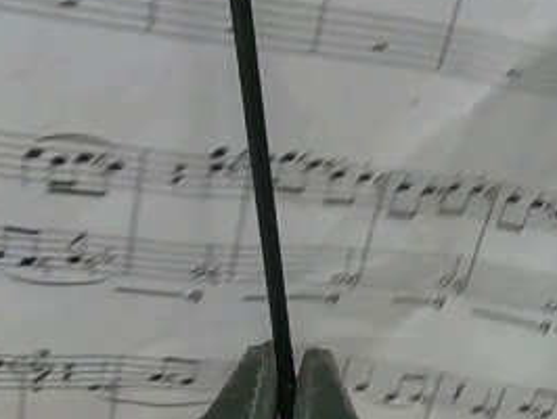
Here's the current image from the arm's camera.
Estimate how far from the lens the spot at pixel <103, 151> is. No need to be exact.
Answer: Roughly 0.14 m
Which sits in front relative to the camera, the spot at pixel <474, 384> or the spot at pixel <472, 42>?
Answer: The spot at pixel <472, 42>
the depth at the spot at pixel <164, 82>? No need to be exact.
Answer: Roughly 0.13 m
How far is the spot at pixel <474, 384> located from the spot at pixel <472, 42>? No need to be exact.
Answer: Roughly 0.07 m
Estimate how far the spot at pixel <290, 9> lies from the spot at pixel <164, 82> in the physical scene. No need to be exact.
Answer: Roughly 0.02 m
